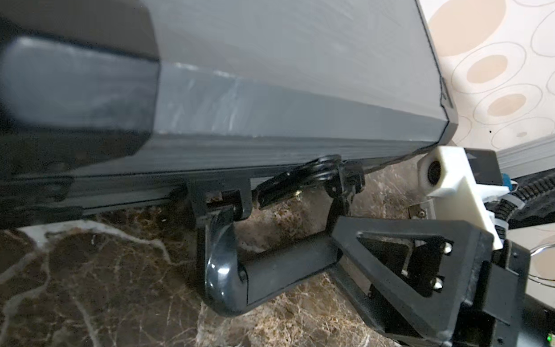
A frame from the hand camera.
Question: I'd like the distance from the camera to the surface at column 27, row 228. A rough figure will do.
Answer: ~5 inches

Question: Measure the surface at column 27, row 228 to the surface at column 447, row 319, straight line. A rough figure will do.
Answer: ~8 inches

Question: Has the surface at column 447, row 319 got more than 10 inches of space between it and the camera? True or false?
Answer: False

Question: Where along the depth axis is the surface at column 218, row 272, counting from the camera? A rough figure will do.
Answer: ~5 inches

Question: Distance of the surface at column 219, row 334 from the lens? A rough figure will do.
Answer: ~6 inches

Question: Which has the lower depth value, the surface at column 511, row 31 or the surface at column 483, row 258?
Answer: The surface at column 483, row 258

Question: What's the distance to the surface at column 497, row 254 from the camera position? A rough figure will do.
Answer: ~7 inches

